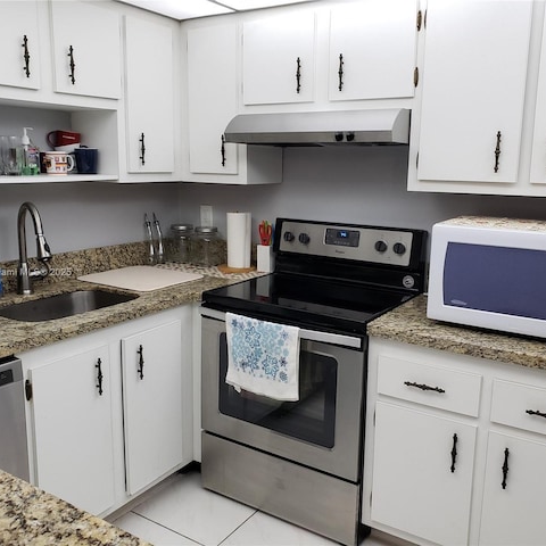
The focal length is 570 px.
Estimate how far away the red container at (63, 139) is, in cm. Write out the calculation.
Edge pixels: (46, 140), (81, 135)
Actual size ≈ 15.5 cm
Size in pixels = √((81 - 46)² + (140 - 135)²) = 35 px
Depth = focal length · actual size / size in pixels = 570 · 15.5 / 35 = 252.4 cm
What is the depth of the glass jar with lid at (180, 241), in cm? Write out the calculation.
Edge pixels: (182, 223), (177, 262)
Actual size ≈ 21.7 cm
Size in pixels = √((182 - 177)² + (262 - 223)²) = 39 px
Depth = focal length · actual size / size in pixels = 570 · 21.7 / 39 = 317.2 cm
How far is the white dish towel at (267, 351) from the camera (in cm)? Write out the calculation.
Edge pixels: (261, 320), (261, 396)
Actual size ≈ 28.9 cm
Size in pixels = 396 - 320 = 76 px
Depth = focal length · actual size / size in pixels = 570 · 28.9 / 76 = 216.8 cm
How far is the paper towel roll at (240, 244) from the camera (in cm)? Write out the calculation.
Edge pixels: (238, 212), (238, 269)
Actual size ≈ 28.5 cm
Size in pixels = 269 - 212 = 57 px
Depth = focal length · actual size / size in pixels = 570 · 28.5 / 57 = 285.0 cm
